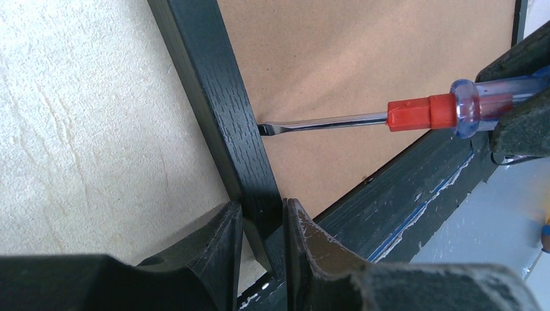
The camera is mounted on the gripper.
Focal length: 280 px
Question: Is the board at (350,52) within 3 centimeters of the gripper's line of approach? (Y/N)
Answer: N

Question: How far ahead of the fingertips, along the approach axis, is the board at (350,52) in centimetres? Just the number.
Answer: 7.0

